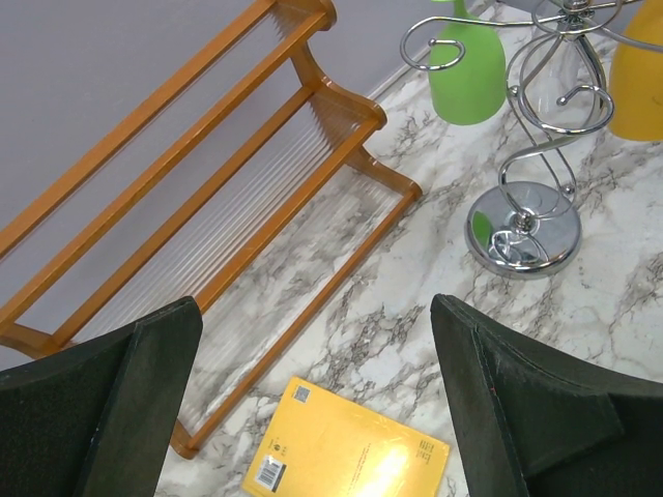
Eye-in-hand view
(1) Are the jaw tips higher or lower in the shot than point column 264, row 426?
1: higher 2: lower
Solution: 1: higher
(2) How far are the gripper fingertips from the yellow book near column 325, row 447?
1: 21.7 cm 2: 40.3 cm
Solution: 2: 40.3 cm
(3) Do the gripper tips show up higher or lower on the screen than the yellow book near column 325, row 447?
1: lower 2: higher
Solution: 2: higher
